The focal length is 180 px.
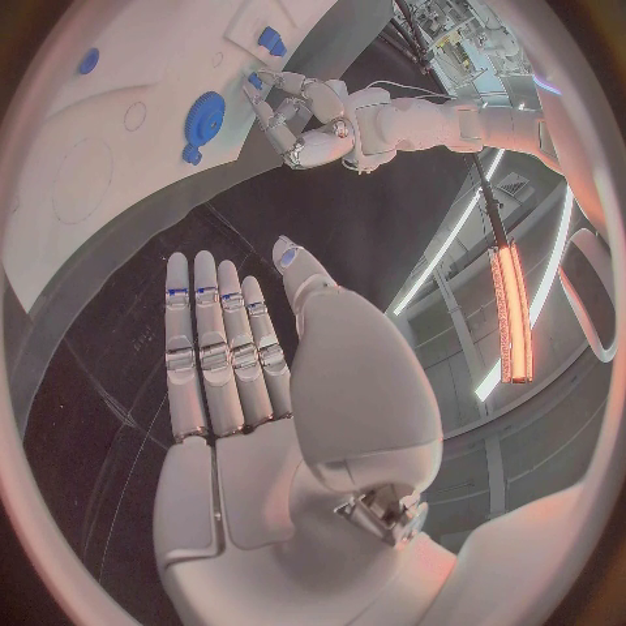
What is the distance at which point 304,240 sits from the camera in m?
0.89

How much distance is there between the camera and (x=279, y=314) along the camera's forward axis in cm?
88.2

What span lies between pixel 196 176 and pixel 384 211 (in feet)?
2.83

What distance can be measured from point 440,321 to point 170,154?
308.6cm

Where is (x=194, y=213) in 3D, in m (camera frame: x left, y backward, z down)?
(0.498, -0.646, -0.355)

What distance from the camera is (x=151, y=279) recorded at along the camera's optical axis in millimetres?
523

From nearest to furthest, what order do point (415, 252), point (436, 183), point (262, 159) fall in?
point (262, 159) < point (436, 183) < point (415, 252)

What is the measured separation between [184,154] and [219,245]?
0.62 meters

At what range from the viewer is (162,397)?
1.646 ft

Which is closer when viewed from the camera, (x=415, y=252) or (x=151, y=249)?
(x=151, y=249)

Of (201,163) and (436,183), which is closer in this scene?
(201,163)

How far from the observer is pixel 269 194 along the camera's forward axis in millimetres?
747

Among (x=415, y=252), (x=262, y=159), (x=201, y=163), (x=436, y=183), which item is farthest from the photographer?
(x=415, y=252)

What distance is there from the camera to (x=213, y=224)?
71.5 cm

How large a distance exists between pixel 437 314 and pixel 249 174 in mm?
2960

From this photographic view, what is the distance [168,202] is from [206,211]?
597 mm

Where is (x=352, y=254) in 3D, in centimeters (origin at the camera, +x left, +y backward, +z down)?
(-26.0, -95.8, -26.1)

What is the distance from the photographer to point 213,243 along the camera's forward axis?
0.71 meters

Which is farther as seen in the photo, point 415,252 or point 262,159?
point 415,252

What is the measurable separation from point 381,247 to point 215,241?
87.1 centimetres

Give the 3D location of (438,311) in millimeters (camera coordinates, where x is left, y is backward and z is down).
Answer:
(-2103, -2347, -18)

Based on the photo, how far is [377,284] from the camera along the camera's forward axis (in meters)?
1.08

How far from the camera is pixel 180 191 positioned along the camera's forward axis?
0.690 ft
